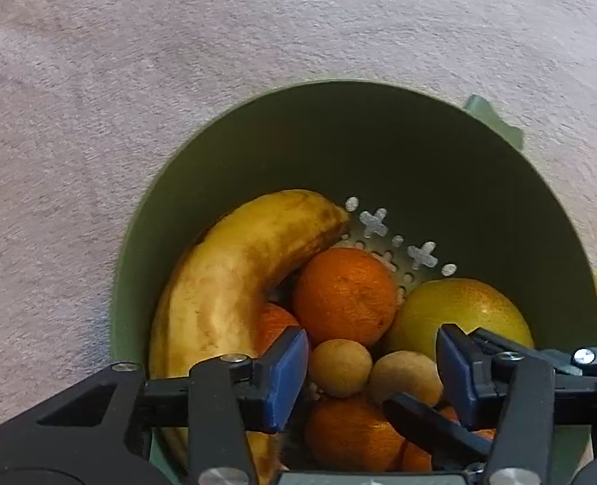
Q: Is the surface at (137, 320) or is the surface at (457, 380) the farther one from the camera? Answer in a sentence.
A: Comparing the surface at (457, 380) and the surface at (137, 320), the more distant object is the surface at (137, 320).
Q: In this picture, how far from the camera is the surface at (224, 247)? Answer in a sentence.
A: The z-distance from the camera to the surface at (224, 247) is 185mm.
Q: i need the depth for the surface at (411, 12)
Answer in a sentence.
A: The surface at (411, 12) sits 328mm from the camera.
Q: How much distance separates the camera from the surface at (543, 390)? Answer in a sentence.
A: The depth of the surface at (543, 390) is 84mm.
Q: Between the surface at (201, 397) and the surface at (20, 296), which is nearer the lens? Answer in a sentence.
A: Of the two, the surface at (20, 296) and the surface at (201, 397), the one nearest the camera is the surface at (201, 397).
